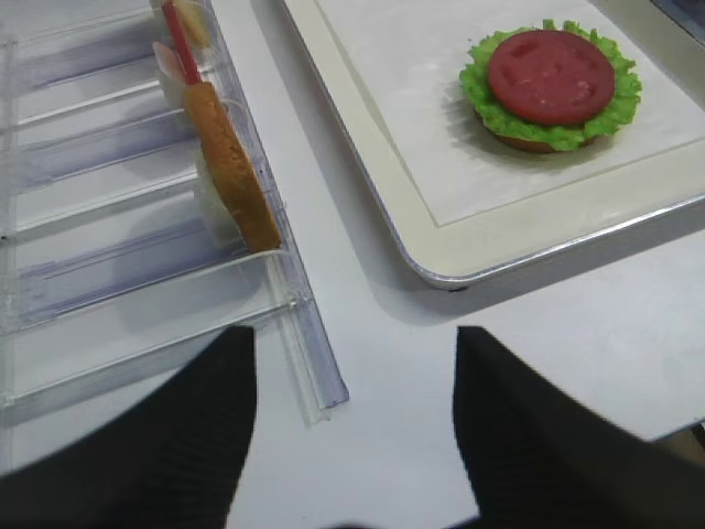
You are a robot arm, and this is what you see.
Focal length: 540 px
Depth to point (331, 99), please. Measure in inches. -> 15.0 inches
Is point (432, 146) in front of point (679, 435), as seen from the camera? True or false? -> false
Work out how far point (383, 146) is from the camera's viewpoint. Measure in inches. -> 14.8 inches
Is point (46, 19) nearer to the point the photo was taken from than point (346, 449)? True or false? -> false
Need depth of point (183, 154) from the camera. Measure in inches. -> 15.3 inches
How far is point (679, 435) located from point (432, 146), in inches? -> 8.6 inches
